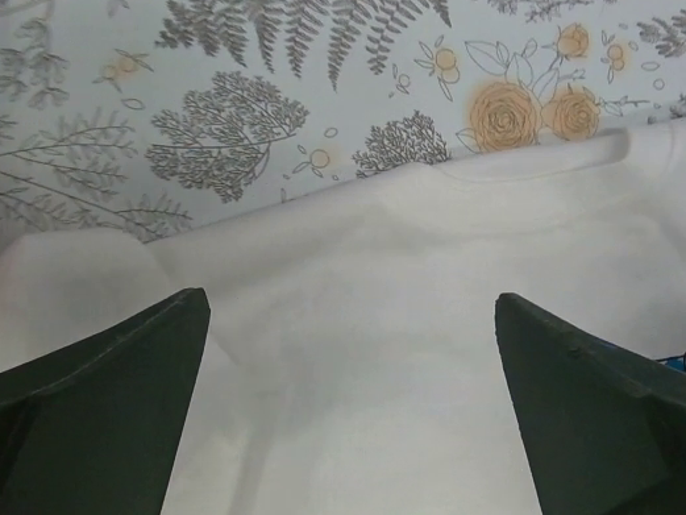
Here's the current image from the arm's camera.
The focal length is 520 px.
how much distance between gripper fingers and the cloth at pixel (352, 423)
I need it in cm. Format: JSON Answer: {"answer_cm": 13.5}
